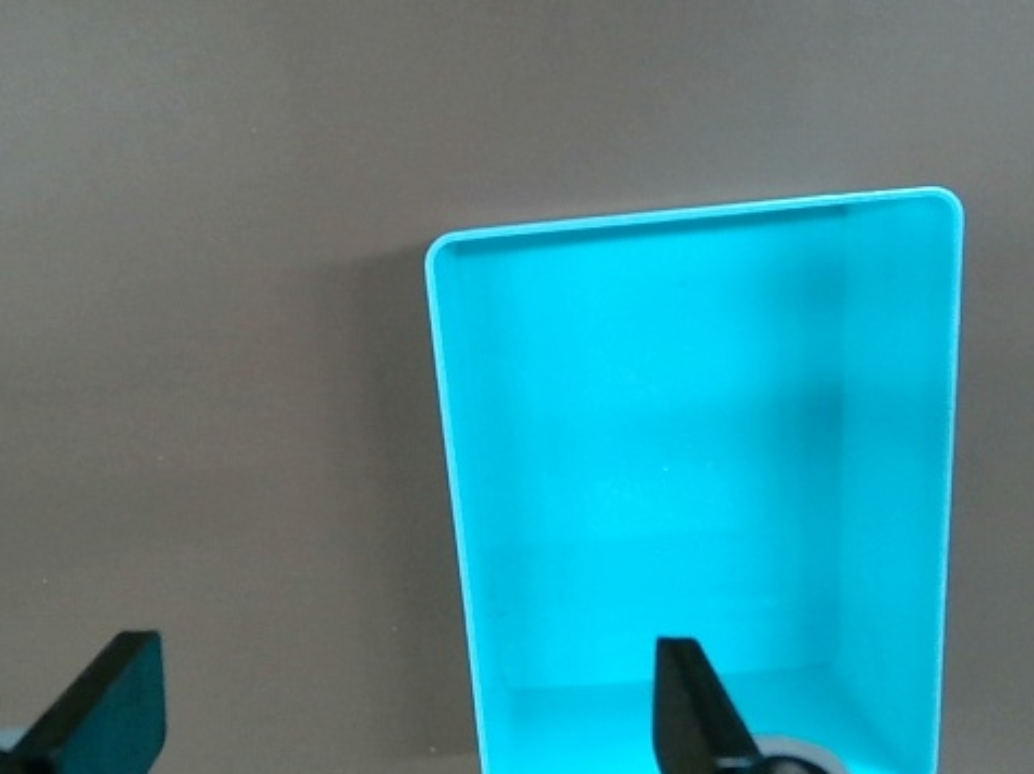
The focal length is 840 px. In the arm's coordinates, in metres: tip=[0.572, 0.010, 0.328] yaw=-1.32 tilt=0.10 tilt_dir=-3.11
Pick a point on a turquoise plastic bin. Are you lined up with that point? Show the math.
Turquoise plastic bin: pixel (699, 400)
Where the gripper would land: (454, 372)
Gap right in the image ≈ 0.141 m
Gap up in the image ≈ -0.043 m
Image right, in the arm's axes = (cos(yaw), sin(yaw)) = (cos(-1.32), sin(-1.32)) = (0.248, -0.969)
Image up, in the arm's axes = (-sin(yaw), cos(yaw)) = (0.969, 0.248)
Move = gap right × image right + gap up × image up = 0.141 × (0.248, -0.969) + (-0.043) × (0.969, 0.248) = (-0.007, -0.147) m
Goal = tip + move = (0.572, 0.010) + (-0.007, -0.147) = (0.565, -0.137) m
Distance to move = √((-0.007)² + (-0.147)²) = 0.147 m
Lined up (within 0.02 m)? 0.147 ≥ 0.02, so no
